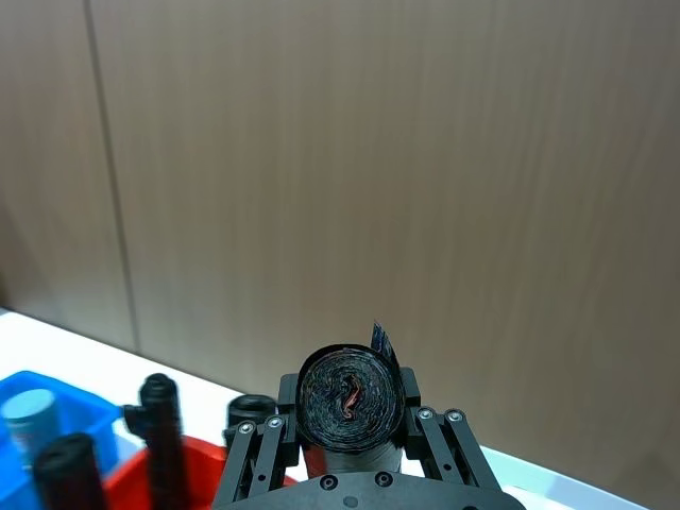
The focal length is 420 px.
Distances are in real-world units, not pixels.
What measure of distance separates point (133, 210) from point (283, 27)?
34.2 cm

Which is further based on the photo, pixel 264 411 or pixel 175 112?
pixel 175 112

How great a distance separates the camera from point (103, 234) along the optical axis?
0.64 meters

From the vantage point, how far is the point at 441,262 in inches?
17.69

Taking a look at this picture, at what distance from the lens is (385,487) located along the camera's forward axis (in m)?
0.11

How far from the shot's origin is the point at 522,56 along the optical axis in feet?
1.19

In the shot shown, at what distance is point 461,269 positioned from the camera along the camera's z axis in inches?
17.44

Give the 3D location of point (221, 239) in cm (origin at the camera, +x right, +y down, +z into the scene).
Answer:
(-15.5, -2.1, 55.8)

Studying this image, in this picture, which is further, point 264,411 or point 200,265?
point 200,265

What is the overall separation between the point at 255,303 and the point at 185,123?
24.8 cm

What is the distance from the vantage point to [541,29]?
349 millimetres

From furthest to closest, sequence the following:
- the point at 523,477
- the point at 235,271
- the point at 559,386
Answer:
the point at 235,271
the point at 559,386
the point at 523,477

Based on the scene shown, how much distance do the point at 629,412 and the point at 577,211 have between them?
0.22 meters

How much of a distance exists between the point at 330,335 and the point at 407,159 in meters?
0.24

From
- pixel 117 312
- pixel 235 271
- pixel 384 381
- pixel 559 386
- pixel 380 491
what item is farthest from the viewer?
pixel 117 312

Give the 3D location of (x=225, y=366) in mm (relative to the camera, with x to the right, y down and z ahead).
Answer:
(-170, 167, 632)

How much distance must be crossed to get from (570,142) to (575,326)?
18.1 centimetres

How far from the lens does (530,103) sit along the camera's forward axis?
37.0cm

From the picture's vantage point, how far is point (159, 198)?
57.8cm

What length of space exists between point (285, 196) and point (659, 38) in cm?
37.1

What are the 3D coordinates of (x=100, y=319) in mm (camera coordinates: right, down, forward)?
(-410, 110, 717)

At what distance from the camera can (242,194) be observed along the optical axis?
52.2cm
